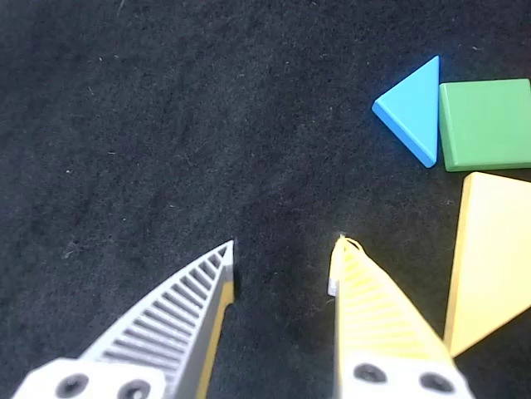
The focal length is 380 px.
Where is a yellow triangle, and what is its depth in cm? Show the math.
Pixel: (489, 257)
Edges: (485, 337), (505, 177)
Size in pixels = sqrt((505 - 485)^2 + (337 - 177)^2) = 161 px
Actual size ≈ 5.8 cm
Depth = focal length * actual size / size in pixels = 380 * 5.8 / 161 = 13.7 cm
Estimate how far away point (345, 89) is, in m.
0.16
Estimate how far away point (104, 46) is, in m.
0.17
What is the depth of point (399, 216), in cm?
14.7
